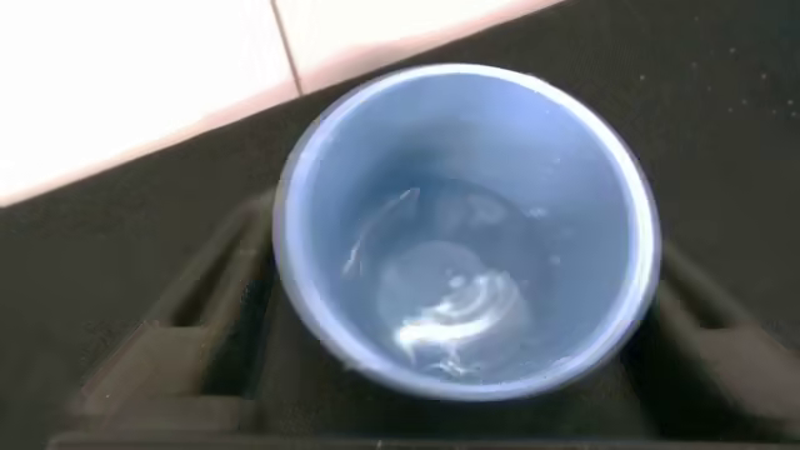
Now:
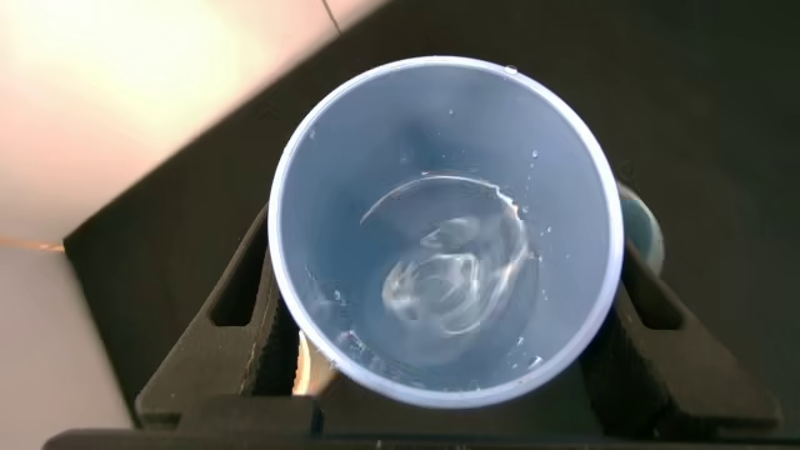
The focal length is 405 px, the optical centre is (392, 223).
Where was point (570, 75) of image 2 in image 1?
[758, 287]
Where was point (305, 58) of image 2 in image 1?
[230, 130]
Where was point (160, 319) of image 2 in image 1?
out of view
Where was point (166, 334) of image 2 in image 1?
out of view
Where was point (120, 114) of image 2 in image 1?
out of view
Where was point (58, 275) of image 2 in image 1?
out of view
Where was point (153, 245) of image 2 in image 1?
out of view
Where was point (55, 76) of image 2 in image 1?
out of view
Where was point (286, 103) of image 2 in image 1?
[166, 211]
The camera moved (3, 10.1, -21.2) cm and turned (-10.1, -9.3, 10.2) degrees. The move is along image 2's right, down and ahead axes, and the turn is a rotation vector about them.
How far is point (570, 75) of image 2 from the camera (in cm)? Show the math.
Same point in image 1: (758, 287)
Lens distortion: small
Without the rotation = (758, 287) rotated by (10.1, 9.3, -10.2) degrees = (900, 136)
Shift in x = 900 - 570 = 330 px
Pixels from centre = 900 - 392 = 508 px
Depth = (focal length · move right - pixels from centre · move ahead) / shift = (405 · 3 - 508 · (-21.2)) / 330 = (1215 - (-10769.6)) / 330 = 11984.6 / 330 = 36.3 cm
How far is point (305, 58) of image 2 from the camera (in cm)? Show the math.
Same point in image 1: (230, 130)
Lens distortion: small
Without the rotation = (230, 130) rotated by (10.1, 9.3, -10.2) degrees = (276, 84)
Shift in x = 276 - 305 = -29 px
Pixels from centre = 276 - 392 = -116 px
Depth = (focal length · move right - pixels from centre · move ahead) / shift = (405 · 3 - (-116) · (-21.2)) / (-29) = (1215 - 2459.2) / (-29) = -1244.2 / (-29) = 42.9 cm
